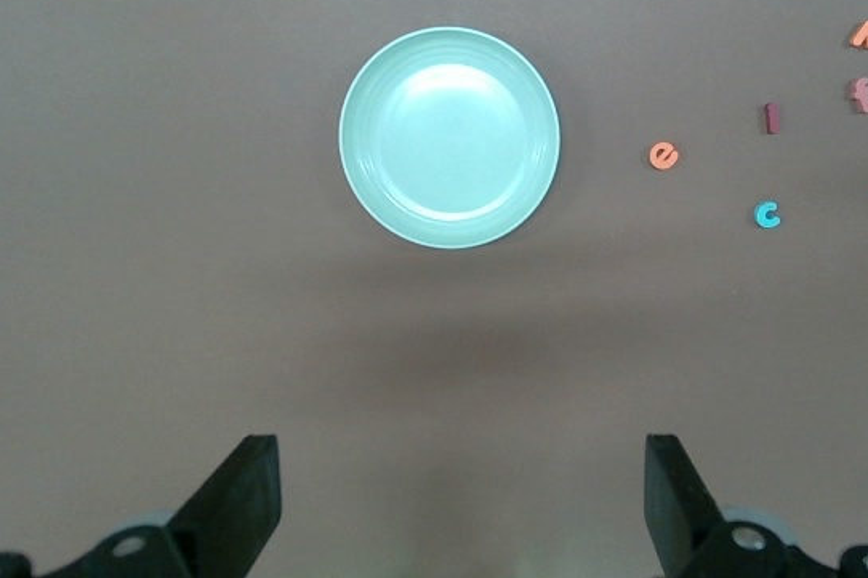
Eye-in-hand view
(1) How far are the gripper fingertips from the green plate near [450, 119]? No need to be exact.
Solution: Looks like 43 cm.
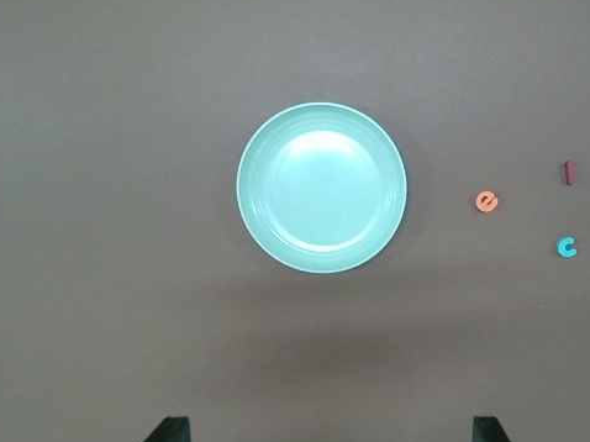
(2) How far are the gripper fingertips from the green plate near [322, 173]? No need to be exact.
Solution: Looks like 43 cm.
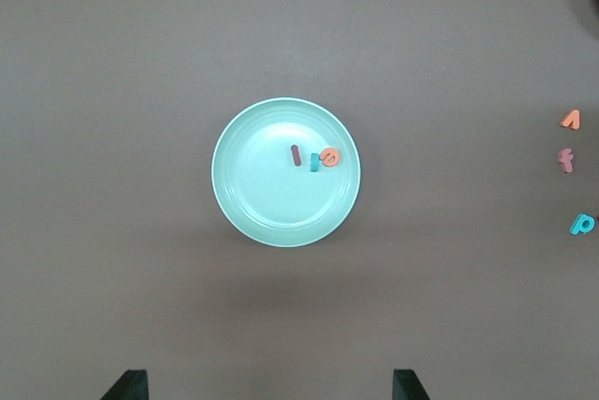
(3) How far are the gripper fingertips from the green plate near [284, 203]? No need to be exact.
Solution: Looks like 42 cm.
